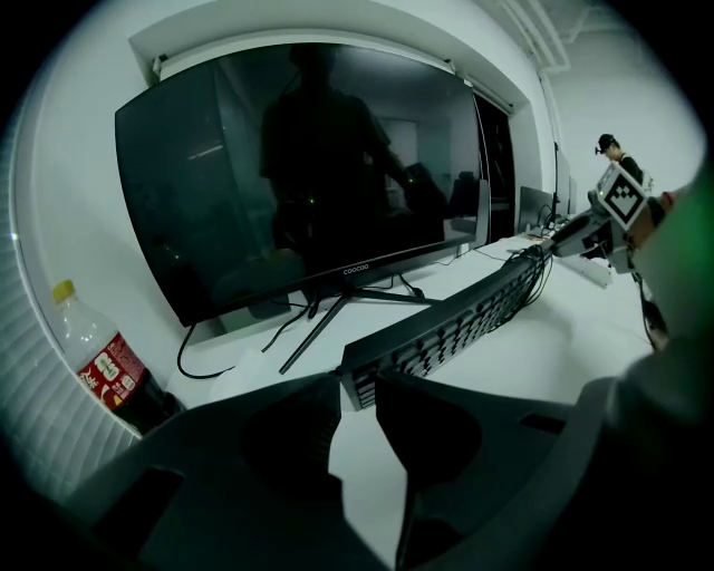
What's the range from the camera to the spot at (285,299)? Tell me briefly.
13.7 inches, roughly.
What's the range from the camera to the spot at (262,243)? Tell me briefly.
8.3 inches, roughly.
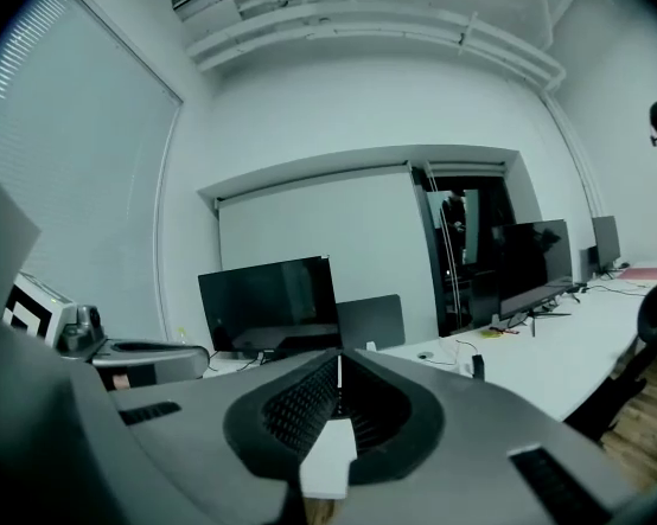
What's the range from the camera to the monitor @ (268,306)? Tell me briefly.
27.5 inches, roughly.
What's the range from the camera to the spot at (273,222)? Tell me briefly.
42.6 inches, roughly.
